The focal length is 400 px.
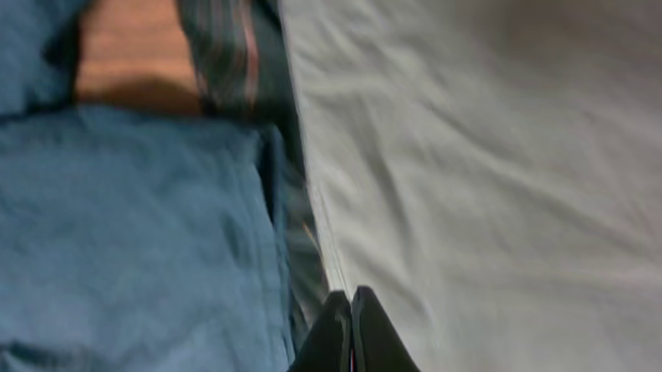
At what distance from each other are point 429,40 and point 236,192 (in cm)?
14.7

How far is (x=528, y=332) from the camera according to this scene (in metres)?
0.218

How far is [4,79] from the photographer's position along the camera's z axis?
293 mm

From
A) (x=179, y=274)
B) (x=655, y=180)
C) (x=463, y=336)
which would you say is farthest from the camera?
(x=179, y=274)

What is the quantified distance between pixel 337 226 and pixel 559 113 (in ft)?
0.450

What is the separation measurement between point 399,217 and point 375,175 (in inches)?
1.12

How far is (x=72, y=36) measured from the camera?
274 millimetres

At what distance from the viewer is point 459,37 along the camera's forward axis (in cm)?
21.2

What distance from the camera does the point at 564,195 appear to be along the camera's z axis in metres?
0.205

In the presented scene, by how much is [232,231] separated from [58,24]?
0.185m

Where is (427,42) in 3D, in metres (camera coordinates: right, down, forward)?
(0.053, -0.079, 0.217)

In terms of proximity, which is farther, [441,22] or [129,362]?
[129,362]

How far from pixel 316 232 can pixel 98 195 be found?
0.518ft

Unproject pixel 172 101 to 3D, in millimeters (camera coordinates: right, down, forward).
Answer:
(-101, -55, 261)

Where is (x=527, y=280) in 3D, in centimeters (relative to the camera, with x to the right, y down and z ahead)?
(10.7, 5.2, 21.5)

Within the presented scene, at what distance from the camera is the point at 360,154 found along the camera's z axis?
0.771 feet

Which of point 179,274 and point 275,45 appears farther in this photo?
point 179,274

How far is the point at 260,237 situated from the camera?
0.256m

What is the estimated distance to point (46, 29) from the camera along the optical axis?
27.8 cm

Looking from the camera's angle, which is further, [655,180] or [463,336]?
[463,336]

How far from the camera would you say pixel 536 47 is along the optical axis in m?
0.203

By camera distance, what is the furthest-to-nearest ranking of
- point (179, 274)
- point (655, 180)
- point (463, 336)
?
point (179, 274)
point (463, 336)
point (655, 180)
